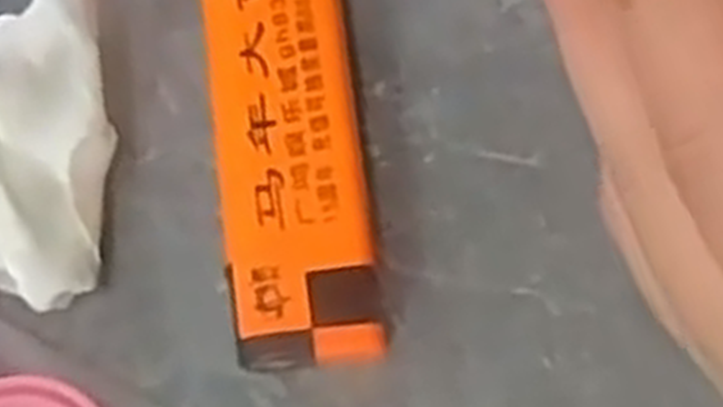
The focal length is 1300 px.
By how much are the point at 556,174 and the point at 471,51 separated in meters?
0.03

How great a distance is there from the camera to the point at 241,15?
0.21m

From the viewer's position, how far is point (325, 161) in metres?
0.21

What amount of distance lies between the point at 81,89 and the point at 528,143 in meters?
0.07

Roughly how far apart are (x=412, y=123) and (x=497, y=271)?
0.03 m

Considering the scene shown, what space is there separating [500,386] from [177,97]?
0.07m

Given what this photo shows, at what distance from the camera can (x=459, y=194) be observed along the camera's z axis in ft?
0.71

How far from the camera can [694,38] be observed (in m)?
0.15

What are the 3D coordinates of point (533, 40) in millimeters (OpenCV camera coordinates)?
(29, -28, 225)

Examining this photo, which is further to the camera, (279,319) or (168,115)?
(168,115)

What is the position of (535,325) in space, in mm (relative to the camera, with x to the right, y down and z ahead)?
(27, 19, 212)

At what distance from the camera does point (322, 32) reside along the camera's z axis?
21.3cm

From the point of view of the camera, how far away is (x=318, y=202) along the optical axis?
8.06 inches

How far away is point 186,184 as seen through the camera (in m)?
0.22

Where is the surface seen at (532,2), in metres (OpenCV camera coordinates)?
(0.029, -0.035, 0.227)

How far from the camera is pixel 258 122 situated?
8.22 inches

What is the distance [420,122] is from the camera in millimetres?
222

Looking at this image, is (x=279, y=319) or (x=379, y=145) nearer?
(x=279, y=319)

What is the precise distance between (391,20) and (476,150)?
0.091 feet

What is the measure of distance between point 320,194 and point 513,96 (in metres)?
0.04
